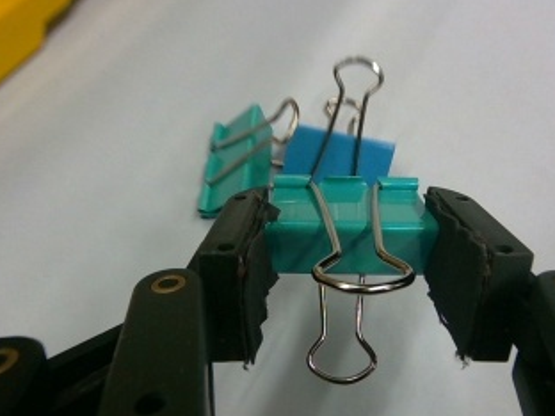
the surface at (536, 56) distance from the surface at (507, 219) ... 3.8 in.
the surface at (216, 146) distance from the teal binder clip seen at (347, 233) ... 3.9 in.
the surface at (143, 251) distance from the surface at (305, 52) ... 4.8 in.
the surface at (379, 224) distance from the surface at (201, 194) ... 3.6 in.
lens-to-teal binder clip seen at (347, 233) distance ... 3.2 in.
